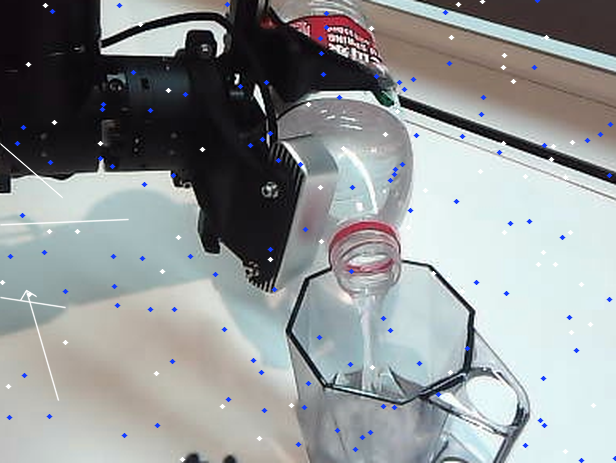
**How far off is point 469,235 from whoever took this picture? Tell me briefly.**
49.9 centimeters.

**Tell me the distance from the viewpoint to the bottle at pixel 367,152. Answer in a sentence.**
Its depth is about 30.6 centimeters.

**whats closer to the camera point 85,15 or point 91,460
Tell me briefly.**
point 85,15

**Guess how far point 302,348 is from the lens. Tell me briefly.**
30.8 centimeters from the camera.

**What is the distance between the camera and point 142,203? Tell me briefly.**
Depth: 52.5 centimeters.

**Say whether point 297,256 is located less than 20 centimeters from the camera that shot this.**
No

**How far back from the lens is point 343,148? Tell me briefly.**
Maybe 30.2 centimeters.

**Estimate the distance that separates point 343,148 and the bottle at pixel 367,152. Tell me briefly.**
Just about 1.1 centimeters.

